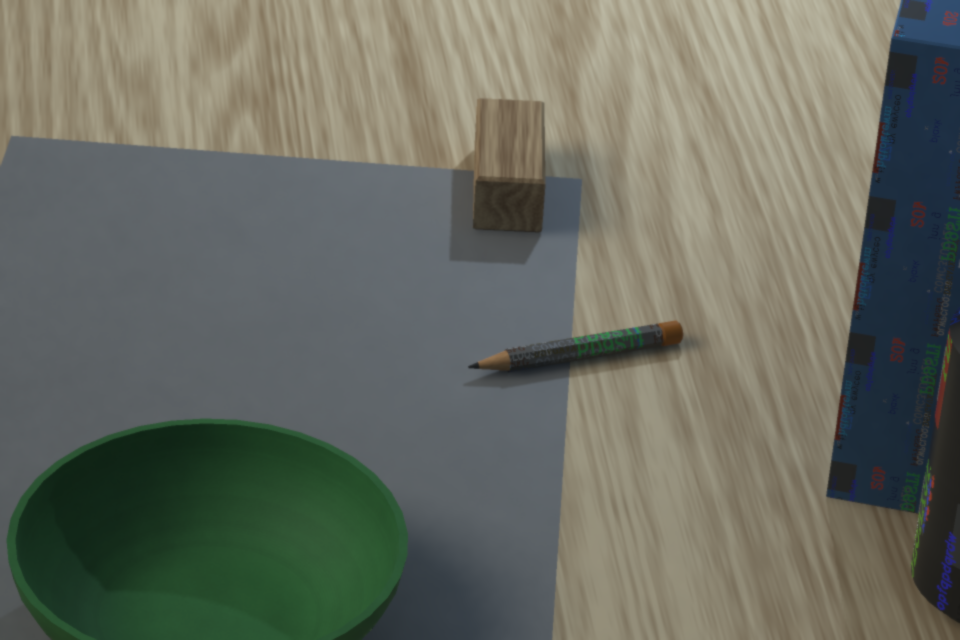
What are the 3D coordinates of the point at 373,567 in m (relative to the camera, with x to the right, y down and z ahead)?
(-0.037, 0.086, 1.104)

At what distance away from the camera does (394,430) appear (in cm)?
120.5

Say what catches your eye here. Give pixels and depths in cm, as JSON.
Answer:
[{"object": "pencil", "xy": [583, 347], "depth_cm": 124.5}]

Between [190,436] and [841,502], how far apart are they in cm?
24.5

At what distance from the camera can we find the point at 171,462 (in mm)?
1139

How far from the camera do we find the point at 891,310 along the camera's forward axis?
1.132 m

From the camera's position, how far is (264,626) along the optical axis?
3.606 ft

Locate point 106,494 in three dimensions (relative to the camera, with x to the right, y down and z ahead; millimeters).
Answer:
(-133, 62, 1128)

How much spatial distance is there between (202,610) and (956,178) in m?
0.303

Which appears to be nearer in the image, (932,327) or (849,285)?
(932,327)

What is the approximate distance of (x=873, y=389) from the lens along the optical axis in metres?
1.152

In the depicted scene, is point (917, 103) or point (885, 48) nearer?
point (917, 103)

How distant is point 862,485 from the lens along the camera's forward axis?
1177mm

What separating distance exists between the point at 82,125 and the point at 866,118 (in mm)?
349

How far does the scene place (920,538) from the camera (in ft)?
3.692

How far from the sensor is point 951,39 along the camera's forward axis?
1.073 metres
